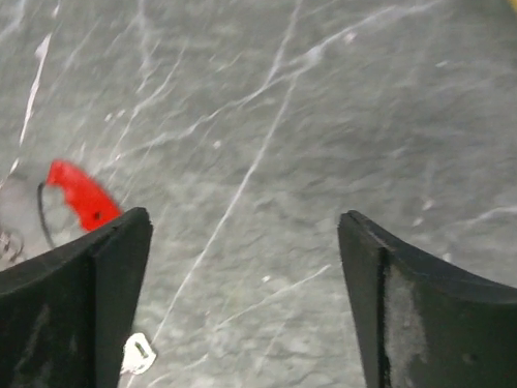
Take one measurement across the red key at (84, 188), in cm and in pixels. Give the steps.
Real size ~ 2.8 cm
Edge pixels: (66, 204), (95, 180)
Size in pixels = sqrt((95 - 66)**2 + (204 - 180)**2) = 38 px
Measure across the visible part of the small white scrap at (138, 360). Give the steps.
Real size ~ 2.8 cm
Edge pixels: (137, 375), (141, 333)
Size in pixels = sqrt((141 - 137)**2 + (375 - 333)**2) = 42 px
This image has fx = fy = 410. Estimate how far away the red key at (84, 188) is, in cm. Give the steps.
Depth = focal length * real size / size in pixels = 410 * 2.8 / 38 = 30.2 cm
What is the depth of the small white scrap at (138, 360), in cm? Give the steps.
Depth = focal length * real size / size in pixels = 410 * 2.8 / 42 = 27.3 cm
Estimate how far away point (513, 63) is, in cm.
32.2
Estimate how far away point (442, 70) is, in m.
0.324
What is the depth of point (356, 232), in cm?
12.3
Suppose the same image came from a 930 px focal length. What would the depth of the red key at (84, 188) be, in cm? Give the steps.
Depth = focal length * real size / size in pixels = 930 * 2.8 / 38 = 68.5 cm
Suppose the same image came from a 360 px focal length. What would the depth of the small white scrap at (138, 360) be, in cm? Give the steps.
Depth = focal length * real size / size in pixels = 360 * 2.8 / 42 = 24.0 cm
